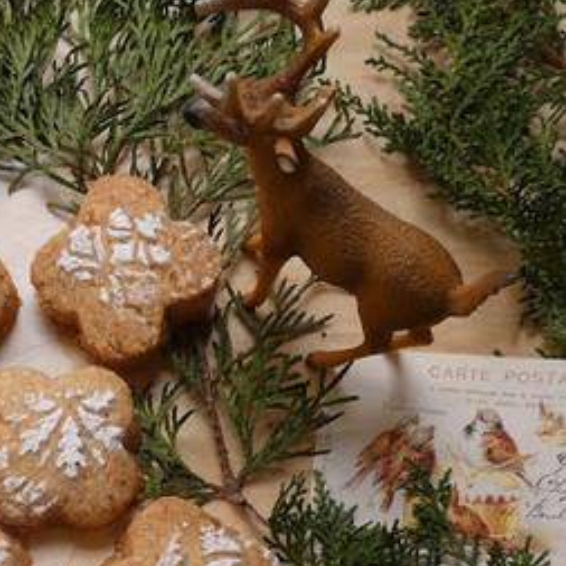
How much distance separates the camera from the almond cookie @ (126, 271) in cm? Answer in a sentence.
The distance between the lens and the almond cookie @ (126, 271) is 61.3 centimetres.
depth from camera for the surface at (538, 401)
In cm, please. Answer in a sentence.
As far as I can tell, the surface at (538, 401) is 61.2 centimetres from the camera.
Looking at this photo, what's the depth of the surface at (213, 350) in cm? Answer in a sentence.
Looking through the camera, the surface at (213, 350) is about 63.2 centimetres away.
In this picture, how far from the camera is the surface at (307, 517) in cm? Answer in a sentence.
The estimated depth of the surface at (307, 517) from the camera is 60.8 centimetres.
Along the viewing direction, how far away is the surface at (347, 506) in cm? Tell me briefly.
The depth at the surface at (347, 506) is 61.7 centimetres.
